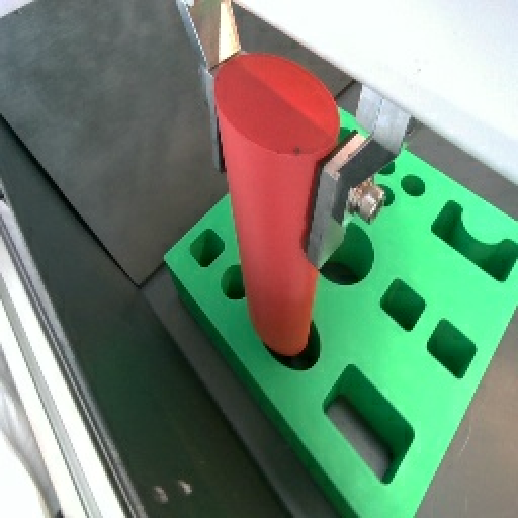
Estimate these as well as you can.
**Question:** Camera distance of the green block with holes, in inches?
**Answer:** 10.3 in.

